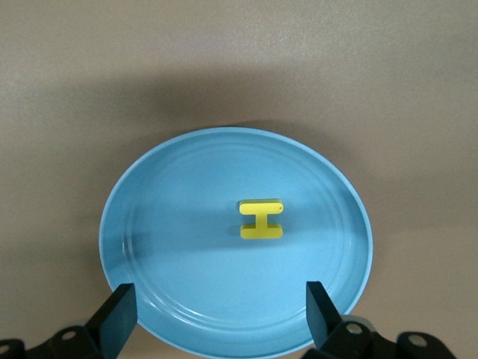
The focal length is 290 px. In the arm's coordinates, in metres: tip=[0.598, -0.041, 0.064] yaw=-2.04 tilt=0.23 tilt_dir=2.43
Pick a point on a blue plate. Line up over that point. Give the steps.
Blue plate: at (219, 295)
Where the gripper would land: (230, 229)
Offset right in the picture ≈ -0.010 m
Offset up in the picture ≈ -0.062 m
Picture right, in the arm's axes = (cos(yaw), sin(yaw)) = (cos(-2.04), sin(-2.04)) = (-0.452, -0.892)
Picture up, in the arm's axes = (-sin(yaw), cos(yaw)) = (0.892, -0.452)
Move = offset right * picture right + offset up * picture up = -0.010 * (-0.452, -0.892) + (-0.062) * (0.892, -0.452) = (-0.051, 0.037) m
New position = tip + move = (0.598, -0.041) + (-0.051, 0.037) = (0.547, -0.004) m
Length of the move = sqrt((-0.051)^2 + 0.037^2) = 0.063 m
Lined up before the move (within 0.02 m)? 0.063 >= 0.02, so no
